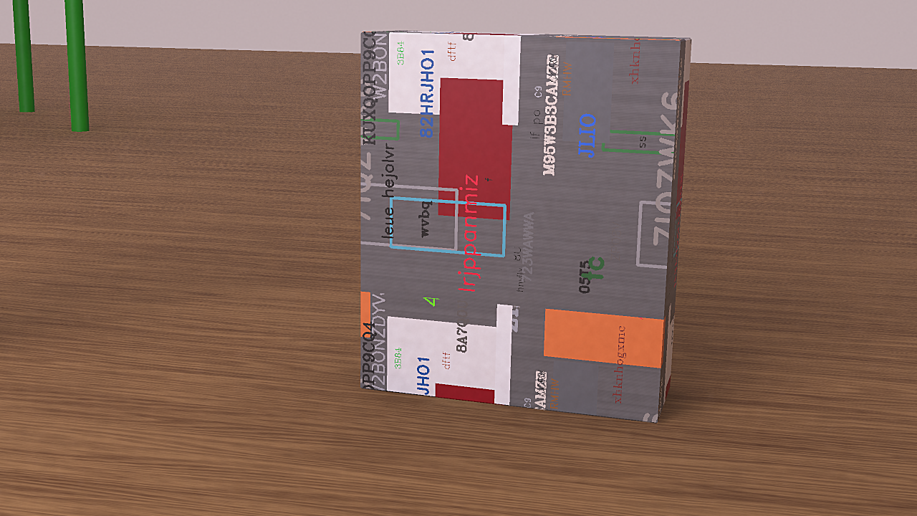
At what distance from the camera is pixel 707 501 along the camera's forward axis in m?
0.490

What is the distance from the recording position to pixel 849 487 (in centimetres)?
50.7

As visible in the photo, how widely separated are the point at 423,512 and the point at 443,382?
0.143 metres

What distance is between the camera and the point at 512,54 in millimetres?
564

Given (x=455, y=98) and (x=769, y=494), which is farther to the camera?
(x=455, y=98)

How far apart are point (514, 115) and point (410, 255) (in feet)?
0.310

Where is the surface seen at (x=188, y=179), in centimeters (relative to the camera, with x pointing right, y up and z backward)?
(-32.8, 9.5, -136.6)

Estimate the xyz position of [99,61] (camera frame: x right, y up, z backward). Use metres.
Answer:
(-1.315, 0.721, -4.133)

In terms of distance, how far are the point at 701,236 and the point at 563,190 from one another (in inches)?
21.11

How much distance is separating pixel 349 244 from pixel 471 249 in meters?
0.433

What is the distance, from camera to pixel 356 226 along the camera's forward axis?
1094mm

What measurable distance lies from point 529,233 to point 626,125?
0.245ft

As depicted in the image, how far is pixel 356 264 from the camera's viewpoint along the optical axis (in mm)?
932

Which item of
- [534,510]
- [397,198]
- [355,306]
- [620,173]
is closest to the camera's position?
[534,510]

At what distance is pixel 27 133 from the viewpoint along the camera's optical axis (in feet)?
5.938

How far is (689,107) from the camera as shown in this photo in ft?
8.450

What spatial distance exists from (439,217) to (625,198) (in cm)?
9.8

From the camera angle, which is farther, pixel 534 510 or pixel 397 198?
pixel 397 198

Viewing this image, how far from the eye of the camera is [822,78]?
12.943 feet

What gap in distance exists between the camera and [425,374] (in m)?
0.612

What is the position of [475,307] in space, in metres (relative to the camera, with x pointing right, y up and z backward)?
(0.009, -0.026, -0.596)

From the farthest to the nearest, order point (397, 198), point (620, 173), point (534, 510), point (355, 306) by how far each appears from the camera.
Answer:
1. point (355, 306)
2. point (397, 198)
3. point (620, 173)
4. point (534, 510)

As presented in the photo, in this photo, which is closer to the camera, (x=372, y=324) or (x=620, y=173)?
(x=620, y=173)
